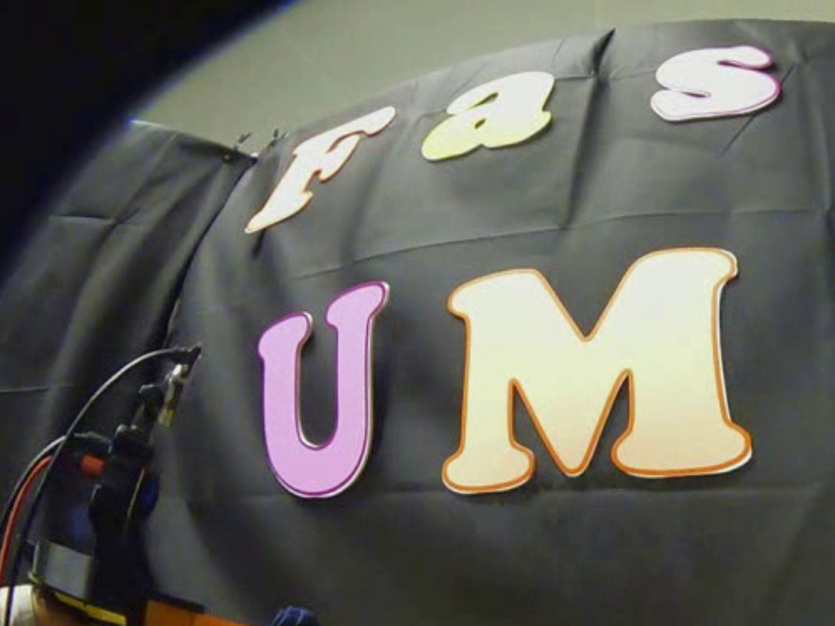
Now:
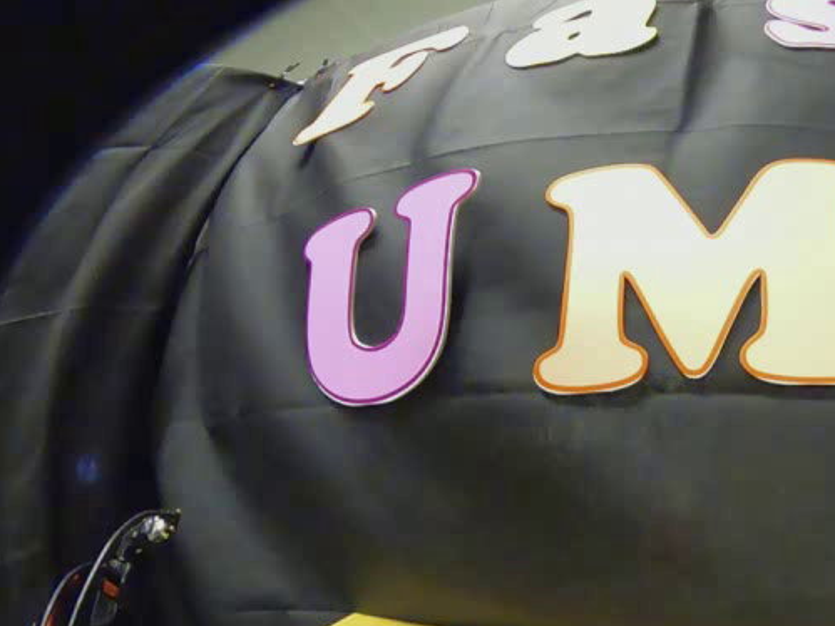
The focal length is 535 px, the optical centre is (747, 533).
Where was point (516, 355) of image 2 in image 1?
[429, 457]
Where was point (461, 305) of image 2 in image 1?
[383, 409]
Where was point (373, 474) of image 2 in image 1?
[324, 559]
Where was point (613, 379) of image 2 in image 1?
[506, 479]
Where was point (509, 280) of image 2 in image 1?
[423, 384]
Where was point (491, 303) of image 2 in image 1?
[409, 406]
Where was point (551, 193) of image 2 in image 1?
[452, 301]
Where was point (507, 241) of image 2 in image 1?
[421, 347]
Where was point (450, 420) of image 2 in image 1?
[381, 515]
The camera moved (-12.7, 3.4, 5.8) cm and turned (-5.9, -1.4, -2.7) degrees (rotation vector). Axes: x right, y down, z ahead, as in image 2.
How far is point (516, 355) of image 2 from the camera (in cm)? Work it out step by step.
Match in image 1: (429, 457)
Lens distortion: too large to triangulate
Depth ≈ 52.5 cm
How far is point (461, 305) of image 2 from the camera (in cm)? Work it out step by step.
Match in image 1: (383, 409)
Lens distortion: too large to triangulate
Depth ≈ 51.0 cm
